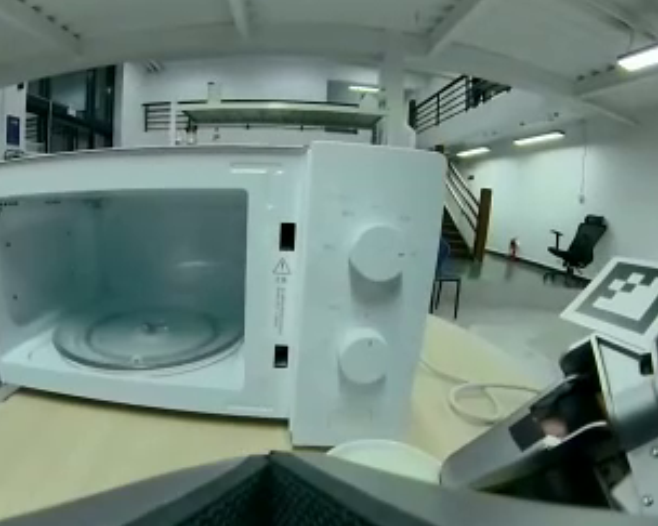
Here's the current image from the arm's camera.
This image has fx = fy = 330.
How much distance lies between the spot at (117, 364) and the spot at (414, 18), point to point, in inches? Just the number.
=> 146.8
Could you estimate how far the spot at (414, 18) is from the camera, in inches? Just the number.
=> 112.0
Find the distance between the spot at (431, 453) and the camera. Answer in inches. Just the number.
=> 11.5
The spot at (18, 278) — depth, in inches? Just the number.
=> 10.9
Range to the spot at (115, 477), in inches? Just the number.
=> 7.7
